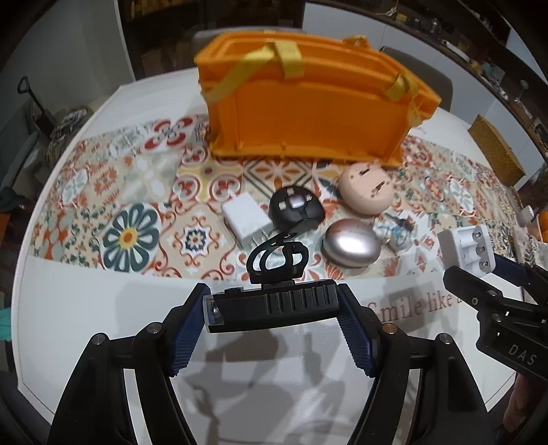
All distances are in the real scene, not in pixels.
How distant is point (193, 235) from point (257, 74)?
18.1cm

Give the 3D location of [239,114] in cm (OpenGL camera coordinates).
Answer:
(-3.7, 13.5, -21.2)

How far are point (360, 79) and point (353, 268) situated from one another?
20.2 cm

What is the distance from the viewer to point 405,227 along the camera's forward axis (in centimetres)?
22.7

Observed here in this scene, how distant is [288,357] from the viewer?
0.564 ft

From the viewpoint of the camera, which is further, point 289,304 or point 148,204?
point 148,204

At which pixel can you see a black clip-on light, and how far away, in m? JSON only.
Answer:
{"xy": [272, 304], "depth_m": 0.101}

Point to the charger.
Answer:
(467, 248)

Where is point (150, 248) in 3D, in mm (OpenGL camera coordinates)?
(-137, -18, -210)

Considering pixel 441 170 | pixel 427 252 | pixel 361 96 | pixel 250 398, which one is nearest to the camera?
pixel 250 398

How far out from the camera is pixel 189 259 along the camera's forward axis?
0.683 feet

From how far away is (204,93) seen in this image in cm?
18.4

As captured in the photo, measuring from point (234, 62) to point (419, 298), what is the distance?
0.320 meters

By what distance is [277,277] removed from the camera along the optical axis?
0.107 metres

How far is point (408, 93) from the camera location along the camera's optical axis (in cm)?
15.3

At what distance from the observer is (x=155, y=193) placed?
0.796 feet

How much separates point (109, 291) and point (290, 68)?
0.301 metres

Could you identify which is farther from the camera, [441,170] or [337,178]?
[441,170]

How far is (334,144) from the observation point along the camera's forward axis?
0.861 feet
